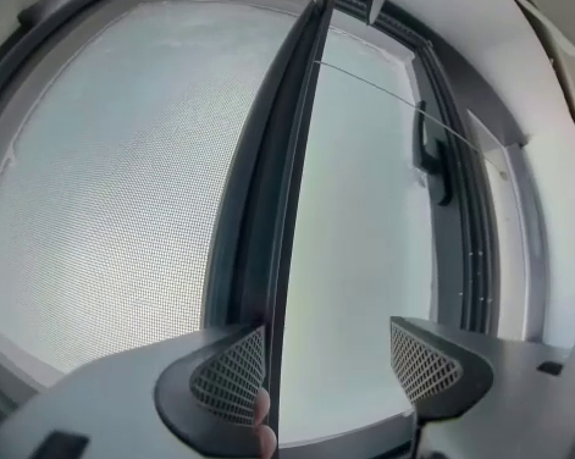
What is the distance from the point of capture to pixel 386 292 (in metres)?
0.194

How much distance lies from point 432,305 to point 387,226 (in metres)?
0.140

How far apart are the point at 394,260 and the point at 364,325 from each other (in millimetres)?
89

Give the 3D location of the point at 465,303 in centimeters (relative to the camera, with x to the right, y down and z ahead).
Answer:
(22.4, 9.7, 15.8)

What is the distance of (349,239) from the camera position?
19.8 cm

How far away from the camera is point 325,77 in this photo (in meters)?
0.244

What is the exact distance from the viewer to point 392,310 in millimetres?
190

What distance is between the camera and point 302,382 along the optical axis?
15.8cm

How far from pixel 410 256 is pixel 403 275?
0.029m

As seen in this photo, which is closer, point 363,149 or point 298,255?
point 298,255

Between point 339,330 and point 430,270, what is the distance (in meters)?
0.161

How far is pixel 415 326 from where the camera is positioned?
8.2 centimetres

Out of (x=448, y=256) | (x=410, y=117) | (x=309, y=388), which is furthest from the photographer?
(x=410, y=117)

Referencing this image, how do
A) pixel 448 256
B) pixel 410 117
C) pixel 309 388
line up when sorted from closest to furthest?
pixel 309 388
pixel 448 256
pixel 410 117

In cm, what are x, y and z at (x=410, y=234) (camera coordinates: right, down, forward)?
(16.7, 0.7, 21.6)

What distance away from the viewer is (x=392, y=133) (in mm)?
246

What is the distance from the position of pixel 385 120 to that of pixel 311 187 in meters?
0.193

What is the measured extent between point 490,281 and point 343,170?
24.3 centimetres

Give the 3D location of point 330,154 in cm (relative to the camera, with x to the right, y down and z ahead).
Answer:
(5.0, -9.4, 21.5)

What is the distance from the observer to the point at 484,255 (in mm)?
154

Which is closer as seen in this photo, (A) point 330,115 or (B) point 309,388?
(B) point 309,388

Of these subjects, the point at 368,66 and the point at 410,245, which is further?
the point at 368,66

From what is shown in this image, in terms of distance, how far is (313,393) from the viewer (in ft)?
0.515
